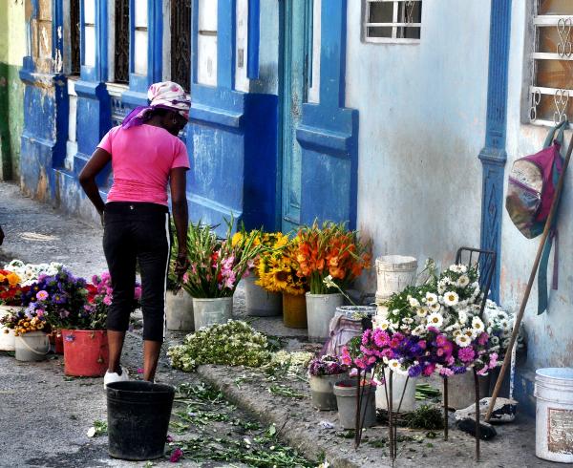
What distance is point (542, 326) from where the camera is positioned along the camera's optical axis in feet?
22.9

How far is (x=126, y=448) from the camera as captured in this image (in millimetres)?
6367

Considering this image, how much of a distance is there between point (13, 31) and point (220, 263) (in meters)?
11.0

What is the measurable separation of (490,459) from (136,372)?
9.18 feet

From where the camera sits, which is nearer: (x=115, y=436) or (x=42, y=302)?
(x=115, y=436)

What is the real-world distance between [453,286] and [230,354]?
2.15 metres

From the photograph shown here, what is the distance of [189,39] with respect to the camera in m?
12.7

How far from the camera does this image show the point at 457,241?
26.0ft

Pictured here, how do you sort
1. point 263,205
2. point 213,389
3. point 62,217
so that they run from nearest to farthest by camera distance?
point 213,389 → point 263,205 → point 62,217

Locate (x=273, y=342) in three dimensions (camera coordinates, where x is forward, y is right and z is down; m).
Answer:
(8.80, -0.09, 0.72)

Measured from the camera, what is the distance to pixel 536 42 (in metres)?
7.05

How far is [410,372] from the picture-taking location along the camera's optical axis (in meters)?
6.07

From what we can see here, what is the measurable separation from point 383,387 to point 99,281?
225 centimetres

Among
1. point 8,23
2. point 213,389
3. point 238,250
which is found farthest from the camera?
point 8,23

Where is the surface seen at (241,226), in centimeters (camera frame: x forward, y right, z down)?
(1098, -38, -6)

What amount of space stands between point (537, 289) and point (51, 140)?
10675mm

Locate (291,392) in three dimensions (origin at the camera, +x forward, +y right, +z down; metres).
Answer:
(7.55, 0.03, 0.90)

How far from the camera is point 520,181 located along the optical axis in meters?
6.74

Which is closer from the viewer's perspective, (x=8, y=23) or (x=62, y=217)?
(x=62, y=217)

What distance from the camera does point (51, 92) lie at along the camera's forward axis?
16.6 m

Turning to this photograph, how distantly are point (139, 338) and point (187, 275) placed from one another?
60cm

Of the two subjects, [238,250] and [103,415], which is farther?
[238,250]

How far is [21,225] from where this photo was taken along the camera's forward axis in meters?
14.8
